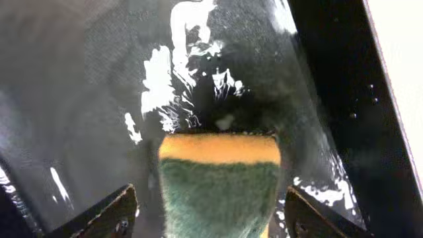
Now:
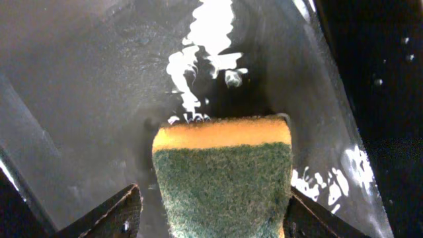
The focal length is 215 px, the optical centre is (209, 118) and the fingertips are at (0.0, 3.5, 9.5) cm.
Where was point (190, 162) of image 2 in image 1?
[191, 174]
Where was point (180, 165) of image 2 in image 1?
[182, 175]
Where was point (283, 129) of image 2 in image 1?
[273, 149]
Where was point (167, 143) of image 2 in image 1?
[172, 152]
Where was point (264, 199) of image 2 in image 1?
[253, 212]
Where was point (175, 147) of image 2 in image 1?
[179, 157]
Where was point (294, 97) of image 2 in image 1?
[284, 118]
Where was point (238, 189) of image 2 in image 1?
[231, 202]
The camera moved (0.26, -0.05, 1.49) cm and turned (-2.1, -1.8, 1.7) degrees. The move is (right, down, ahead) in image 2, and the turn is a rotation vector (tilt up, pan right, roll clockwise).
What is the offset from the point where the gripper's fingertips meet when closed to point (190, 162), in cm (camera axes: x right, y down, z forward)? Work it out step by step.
In image 1: (191, 174)
Lens distortion: small
Corrected for the turn = (191, 174) rotated by (2.1, 1.8, -1.7) degrees = (199, 166)
Parallax in x = 199 - 190 = 9 px, too small to triangulate
Depth by eye ≈ 8.2 cm
Right of the camera = (x - centre x) * depth / focal length = (190 - 209) * 8.2 / 215 = -0.7 cm
Down from the camera = (y - centre y) * depth / focal length = (162 - 118) * 8.2 / 215 = 1.7 cm
From the fingertips = (right, down, depth) - fingertips = (-0.7, 1.7, 8.2) - (0.0, 3.5, 9.5) = (-0.7, -1.8, -1.3) cm
Would the fingertips close on that exact spot? no
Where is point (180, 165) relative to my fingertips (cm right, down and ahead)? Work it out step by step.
In image 1: (182, 175)
Lens distortion: small
Corrected for the turn = (182, 175) rotated by (2.1, 1.8, -1.7) degrees = (191, 167)
Parallax in x = 191 - 180 = 11 px
Pixels from centre = 191 - 209 = -18 px
Depth = (focal length * move right - pixels from centre * move ahead) / parallax = (215 * 0.26 - (-18) * 1.49) / 11 = (55.9 - (-26.82)) / 11 = 82.72 / 11 = 7.5 cm
Right of the camera = (x - centre x) * depth / focal length = (180 - 209) * 7.5 / 215 = -1.0 cm
Down from the camera = (y - centre y) * depth / focal length = (165 - 118) * 7.5 / 215 = 1.6 cm
From the fingertips = (right, down, depth) - fingertips = (-1.0, 1.6, 7.5) - (0.0, 3.5, 9.5) = (-1.0, -1.9, -2.0) cm
Would the fingertips close on that exact spot? no
